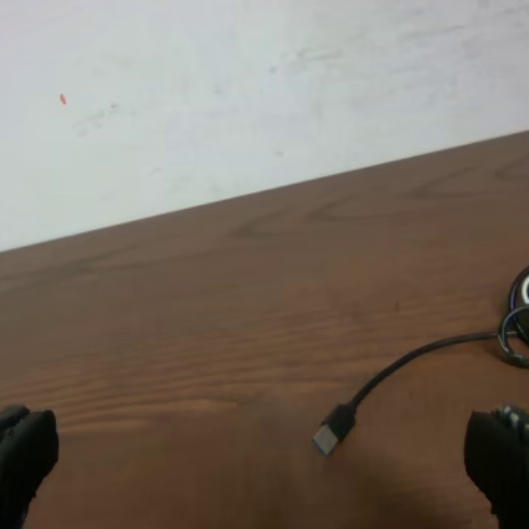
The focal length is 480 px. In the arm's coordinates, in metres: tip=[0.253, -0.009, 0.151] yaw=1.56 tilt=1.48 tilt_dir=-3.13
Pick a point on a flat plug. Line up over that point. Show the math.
Flat plug: pixel (334, 432)
Where the gripper would land: below the image
Gap right in the image ≈ 0.010 m
Gap up in the image ≈ 0.123 m
Image right, in the arm's axes = (cos(yaw), sin(yaw)) = (cos(1.56), sin(1.56)) = (0.011, 1.000)
Image up, in the arm's axes = (-sin(yaw), cos(yaw)) = (-1.000, 0.011)
Move = gap right × image right + gap up × image up = 0.010 × (0.011, 1.000) + 0.123 × (-1.000, 0.011) = (-0.123, 0.011) m
New position = tip + move = (0.253, -0.009) + (-0.123, 0.011) = (0.130, 0.002) m
Length of the move = √((-0.123)² + 0.011²) = 0.123 m
Already lined up (within 0.02 m)? 0.123 ≥ 0.02, so no
